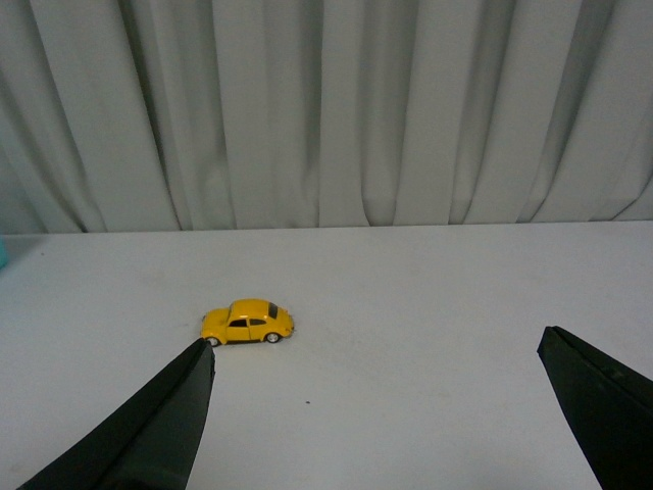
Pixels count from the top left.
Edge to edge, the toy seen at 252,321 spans 4.6 cm.
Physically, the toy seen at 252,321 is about 9.9 cm in length.
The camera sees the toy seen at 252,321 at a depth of 43.8 cm.
